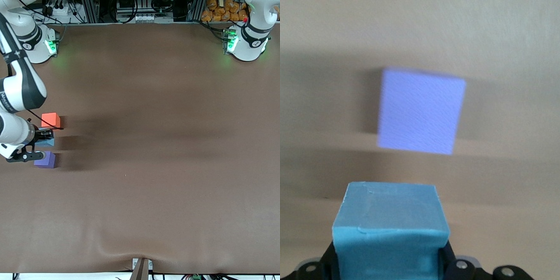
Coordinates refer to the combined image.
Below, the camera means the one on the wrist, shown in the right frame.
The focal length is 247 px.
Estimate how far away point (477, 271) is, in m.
0.112
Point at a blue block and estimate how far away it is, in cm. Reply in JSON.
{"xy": [391, 239], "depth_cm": 12.6}
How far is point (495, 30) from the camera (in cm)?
22.0
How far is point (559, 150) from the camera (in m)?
0.267
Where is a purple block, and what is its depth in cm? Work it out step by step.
Position in the image: (421, 118)
Edge pixels: (379, 107), (460, 117)
Span in the image = √((460 - 379)² + (117 - 107)²) = 82 px
True span ≈ 6.3 cm
Distance = focal length · true span / span in the image = 247 · 6.3 / 82 = 19.0 cm
